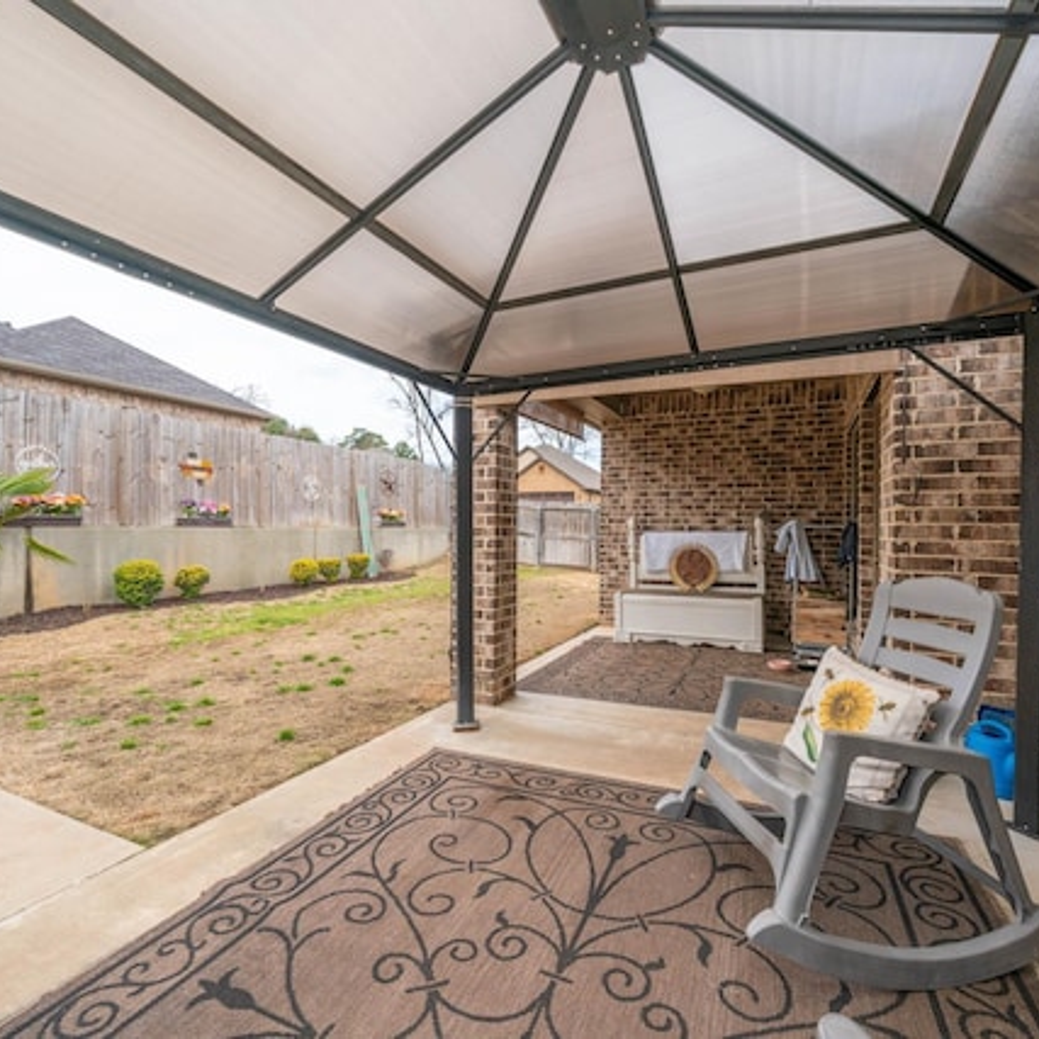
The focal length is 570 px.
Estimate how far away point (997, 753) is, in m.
2.656
